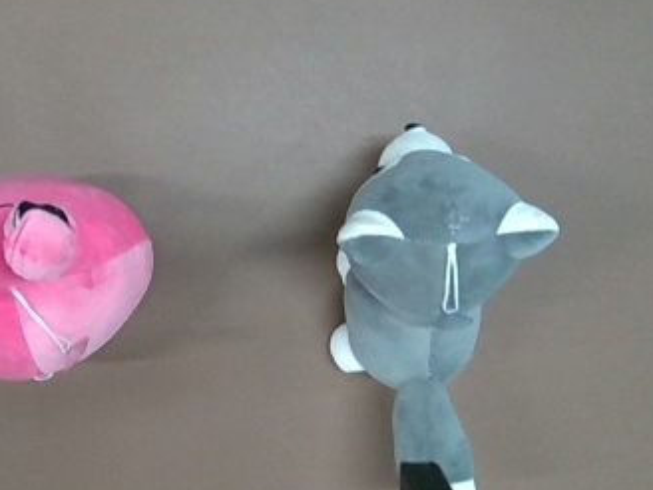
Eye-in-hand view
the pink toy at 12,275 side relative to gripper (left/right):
left
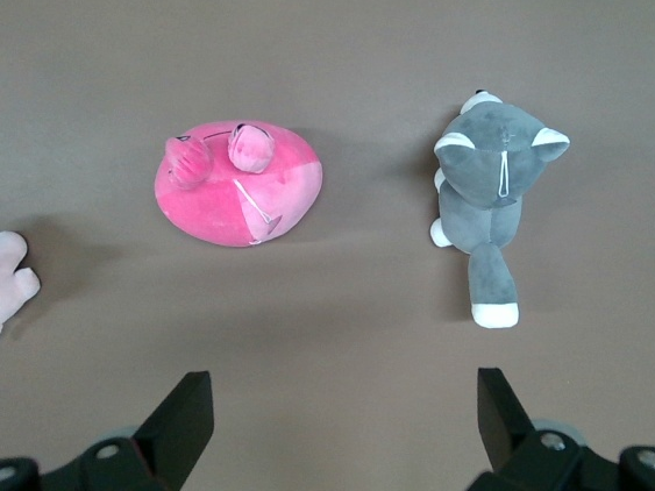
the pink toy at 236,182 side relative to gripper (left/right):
left
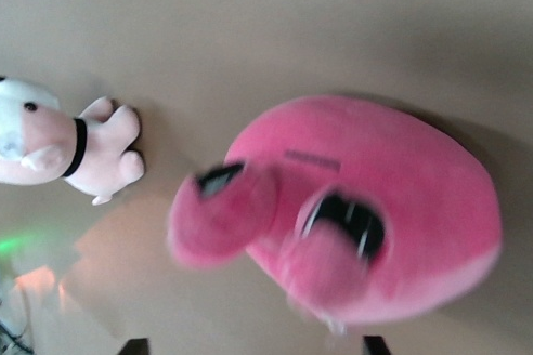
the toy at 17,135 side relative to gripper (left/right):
left
